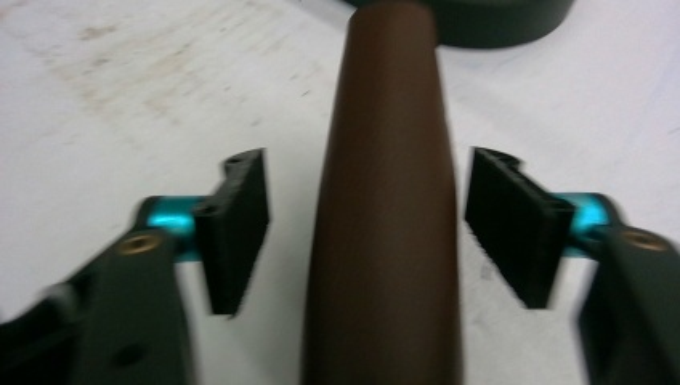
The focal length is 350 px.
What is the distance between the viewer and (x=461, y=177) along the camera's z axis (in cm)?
16.5

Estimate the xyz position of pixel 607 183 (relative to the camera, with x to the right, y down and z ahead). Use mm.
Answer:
(126, -4, 162)

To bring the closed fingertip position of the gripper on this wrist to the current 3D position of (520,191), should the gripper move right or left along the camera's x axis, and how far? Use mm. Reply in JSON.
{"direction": "right", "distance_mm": 35}

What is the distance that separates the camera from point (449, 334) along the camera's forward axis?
0.077 m

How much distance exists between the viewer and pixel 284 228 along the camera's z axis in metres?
0.152

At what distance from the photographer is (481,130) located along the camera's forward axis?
17.9cm

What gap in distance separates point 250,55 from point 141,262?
0.571ft

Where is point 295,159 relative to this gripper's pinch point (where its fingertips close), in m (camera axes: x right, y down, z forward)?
(-0.030, -0.022, 0.058)

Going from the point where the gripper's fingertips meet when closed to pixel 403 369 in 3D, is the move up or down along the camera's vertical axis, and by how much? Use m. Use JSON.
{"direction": "down", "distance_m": 0.029}

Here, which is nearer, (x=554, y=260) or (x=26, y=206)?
(x=554, y=260)

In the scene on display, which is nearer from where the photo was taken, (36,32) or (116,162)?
(116,162)

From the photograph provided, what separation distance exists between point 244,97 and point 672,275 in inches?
7.24

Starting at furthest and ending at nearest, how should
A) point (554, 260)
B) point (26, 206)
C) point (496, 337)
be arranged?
1. point (26, 206)
2. point (496, 337)
3. point (554, 260)

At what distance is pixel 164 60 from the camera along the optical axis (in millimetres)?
207

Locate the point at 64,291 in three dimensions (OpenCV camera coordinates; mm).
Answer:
(-52, 19, 65)

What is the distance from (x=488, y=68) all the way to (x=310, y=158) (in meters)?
0.119

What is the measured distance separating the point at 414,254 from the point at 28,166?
0.194 m

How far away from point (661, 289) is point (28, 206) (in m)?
0.221

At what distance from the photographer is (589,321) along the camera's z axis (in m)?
0.070

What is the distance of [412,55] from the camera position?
0.110 metres

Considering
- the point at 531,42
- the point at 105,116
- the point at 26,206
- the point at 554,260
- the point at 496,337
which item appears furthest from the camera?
the point at 531,42

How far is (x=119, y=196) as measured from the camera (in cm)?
16.1

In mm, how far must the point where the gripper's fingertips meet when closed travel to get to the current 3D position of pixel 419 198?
30

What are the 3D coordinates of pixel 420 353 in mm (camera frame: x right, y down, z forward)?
(17, 34, 73)

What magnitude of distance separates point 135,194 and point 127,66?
93 millimetres

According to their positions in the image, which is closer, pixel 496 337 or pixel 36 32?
pixel 496 337

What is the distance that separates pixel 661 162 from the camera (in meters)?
0.168
